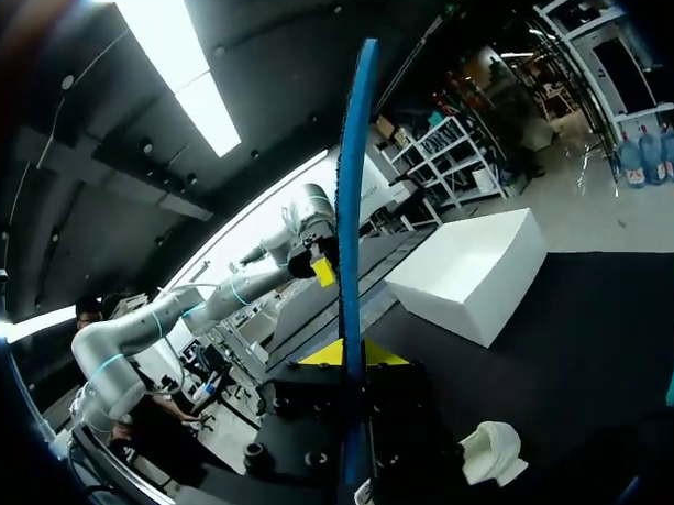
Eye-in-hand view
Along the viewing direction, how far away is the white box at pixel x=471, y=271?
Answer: Approximately 39.8 centimeters.
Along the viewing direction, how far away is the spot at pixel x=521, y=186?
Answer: Approximately 235.3 centimeters.
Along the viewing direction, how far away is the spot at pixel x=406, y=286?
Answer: Approximately 56.2 centimeters.
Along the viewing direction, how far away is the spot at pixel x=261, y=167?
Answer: Approximately 454.6 centimeters.
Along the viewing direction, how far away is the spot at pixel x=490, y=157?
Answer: Approximately 247.2 centimeters.
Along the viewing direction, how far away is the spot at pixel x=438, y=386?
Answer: Approximately 37.8 centimeters.
